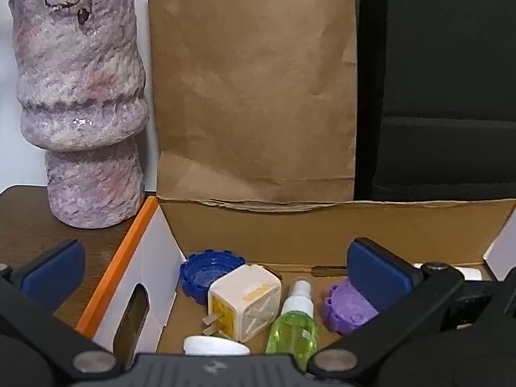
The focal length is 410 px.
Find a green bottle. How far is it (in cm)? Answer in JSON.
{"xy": [294, 330], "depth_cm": 24.1}
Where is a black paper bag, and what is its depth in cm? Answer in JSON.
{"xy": [478, 34], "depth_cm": 30.1}
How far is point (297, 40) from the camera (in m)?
0.37
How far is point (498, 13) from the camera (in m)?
0.29
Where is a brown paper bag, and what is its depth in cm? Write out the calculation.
Location: (254, 56)
Edge pixels: (150, 40), (355, 36)
Span in pixels = √((355 - 150)² + (40 - 36)²) = 205 px
Physical span ≈ 20.4 cm
Depth = focal length · physical span / span in pixels = 410 · 20.4 / 205 = 40.8 cm
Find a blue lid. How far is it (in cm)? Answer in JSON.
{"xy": [208, 266], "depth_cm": 31.9}
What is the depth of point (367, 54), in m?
0.36
